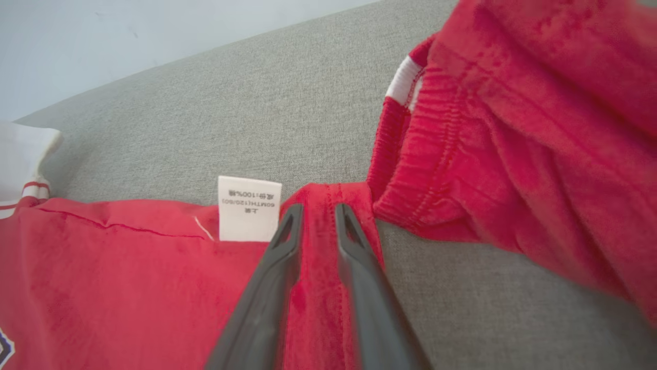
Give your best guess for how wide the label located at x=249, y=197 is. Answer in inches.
1.0 in wide.
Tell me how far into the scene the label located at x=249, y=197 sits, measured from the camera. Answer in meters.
Somewhere near 0.107 m.
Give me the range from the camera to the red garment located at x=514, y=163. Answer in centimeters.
Maybe 6.8 cm.
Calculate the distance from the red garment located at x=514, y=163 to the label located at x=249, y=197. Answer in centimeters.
Straight line: 9.3 cm.
